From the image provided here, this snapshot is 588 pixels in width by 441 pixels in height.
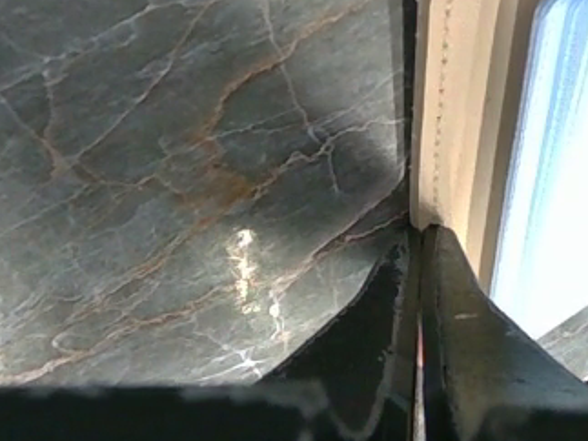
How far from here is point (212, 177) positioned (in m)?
0.118

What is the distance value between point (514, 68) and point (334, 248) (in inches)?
1.78

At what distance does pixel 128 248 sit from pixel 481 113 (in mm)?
59

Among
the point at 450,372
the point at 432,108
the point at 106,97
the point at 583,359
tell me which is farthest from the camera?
the point at 583,359

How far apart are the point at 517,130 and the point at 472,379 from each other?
0.212 ft

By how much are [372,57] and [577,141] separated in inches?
1.94

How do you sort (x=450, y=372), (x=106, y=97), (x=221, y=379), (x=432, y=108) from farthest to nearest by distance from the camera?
1. (x=221, y=379)
2. (x=432, y=108)
3. (x=106, y=97)
4. (x=450, y=372)

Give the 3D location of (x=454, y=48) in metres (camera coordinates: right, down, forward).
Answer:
(0.024, -0.026, 0.116)

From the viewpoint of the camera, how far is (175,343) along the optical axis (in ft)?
0.466

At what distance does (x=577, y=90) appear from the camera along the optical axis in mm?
130

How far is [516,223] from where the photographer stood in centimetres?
14.9

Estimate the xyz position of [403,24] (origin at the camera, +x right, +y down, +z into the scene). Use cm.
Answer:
(1.6, -2.8, 11.2)

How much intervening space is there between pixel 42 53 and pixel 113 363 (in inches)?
2.39

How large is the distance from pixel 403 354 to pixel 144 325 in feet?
0.188

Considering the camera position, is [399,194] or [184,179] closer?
[184,179]

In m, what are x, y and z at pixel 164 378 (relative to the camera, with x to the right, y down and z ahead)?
(-0.022, 0.027, 0.147)

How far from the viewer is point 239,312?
0.470 ft

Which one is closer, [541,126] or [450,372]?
[450,372]

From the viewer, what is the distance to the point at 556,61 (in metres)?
0.122

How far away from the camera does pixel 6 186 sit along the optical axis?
0.105 meters

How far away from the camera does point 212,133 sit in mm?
112

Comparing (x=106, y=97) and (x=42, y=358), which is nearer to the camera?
(x=106, y=97)

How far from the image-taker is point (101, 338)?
0.133 meters
